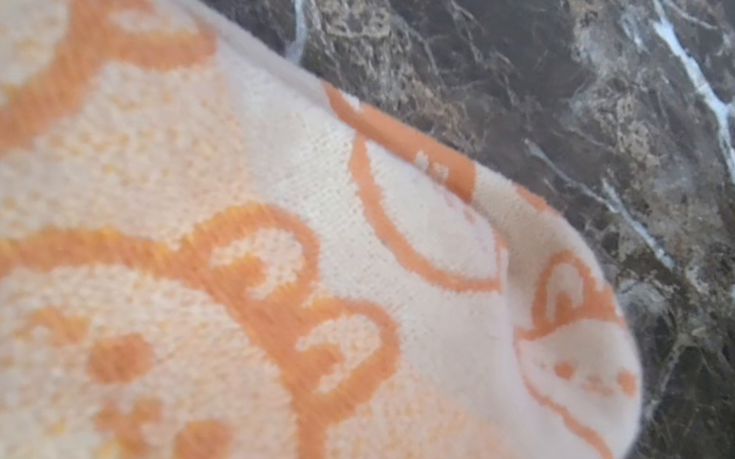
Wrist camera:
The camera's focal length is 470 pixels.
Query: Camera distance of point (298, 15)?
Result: 158mm.
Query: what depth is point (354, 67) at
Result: 160mm.
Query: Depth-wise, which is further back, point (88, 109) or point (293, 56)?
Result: Point (293, 56).
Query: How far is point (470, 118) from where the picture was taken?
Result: 171mm.
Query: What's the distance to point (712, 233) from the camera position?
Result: 202mm.
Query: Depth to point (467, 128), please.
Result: 170mm.
